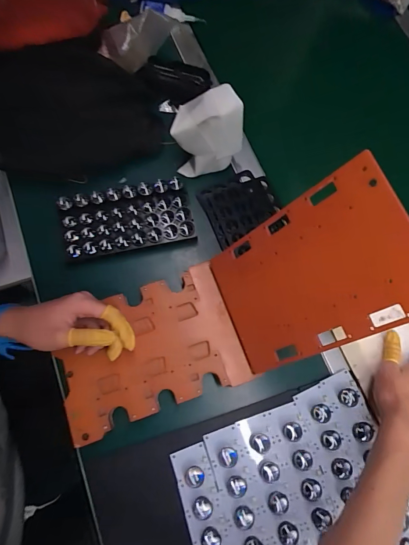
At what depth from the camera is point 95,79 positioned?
21.98 inches

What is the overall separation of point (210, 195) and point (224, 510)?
17.04 inches

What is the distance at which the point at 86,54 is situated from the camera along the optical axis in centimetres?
55.8

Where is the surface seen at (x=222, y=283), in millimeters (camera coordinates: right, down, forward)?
(24, 14, 457)

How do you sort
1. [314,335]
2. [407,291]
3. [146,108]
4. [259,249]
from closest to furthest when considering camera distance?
[407,291], [314,335], [259,249], [146,108]

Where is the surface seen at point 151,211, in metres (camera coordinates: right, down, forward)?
(-0.080, -0.092, 0.521)

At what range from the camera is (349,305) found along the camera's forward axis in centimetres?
35.1

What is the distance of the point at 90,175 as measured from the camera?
0.56m

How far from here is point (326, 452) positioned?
1.467 feet

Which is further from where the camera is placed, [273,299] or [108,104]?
[108,104]

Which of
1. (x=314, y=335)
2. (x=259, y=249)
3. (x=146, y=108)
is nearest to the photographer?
(x=314, y=335)

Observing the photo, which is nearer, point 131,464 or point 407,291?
point 407,291

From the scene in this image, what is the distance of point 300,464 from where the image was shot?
0.43 meters

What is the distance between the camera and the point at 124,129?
1.808ft

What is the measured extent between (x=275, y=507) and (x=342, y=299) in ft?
0.88

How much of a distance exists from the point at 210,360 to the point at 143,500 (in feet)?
0.61

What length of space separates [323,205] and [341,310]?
0.361 feet

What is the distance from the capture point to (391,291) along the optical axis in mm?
322

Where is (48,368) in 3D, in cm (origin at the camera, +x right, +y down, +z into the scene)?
(-27.0, 16.7, 60.2)

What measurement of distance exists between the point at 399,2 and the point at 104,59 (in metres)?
0.59

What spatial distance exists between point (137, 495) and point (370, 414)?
0.32 metres

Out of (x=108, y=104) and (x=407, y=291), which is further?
(x=108, y=104)

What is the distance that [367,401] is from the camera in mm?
470
